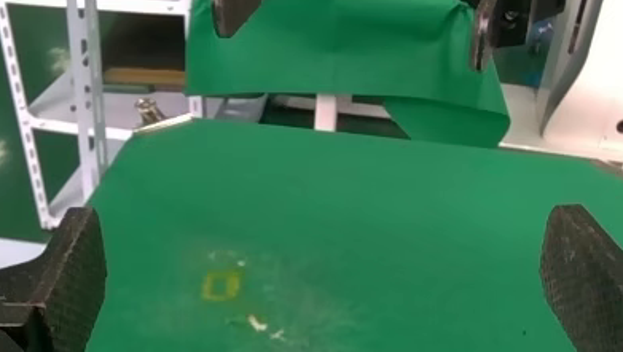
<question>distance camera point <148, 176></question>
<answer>27.2 in</answer>
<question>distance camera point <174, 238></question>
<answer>24.2 in</answer>
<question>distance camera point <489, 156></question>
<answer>31.0 in</answer>
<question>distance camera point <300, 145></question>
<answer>30.4 in</answer>
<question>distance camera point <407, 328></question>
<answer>21.6 in</answer>
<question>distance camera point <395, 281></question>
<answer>23.4 in</answer>
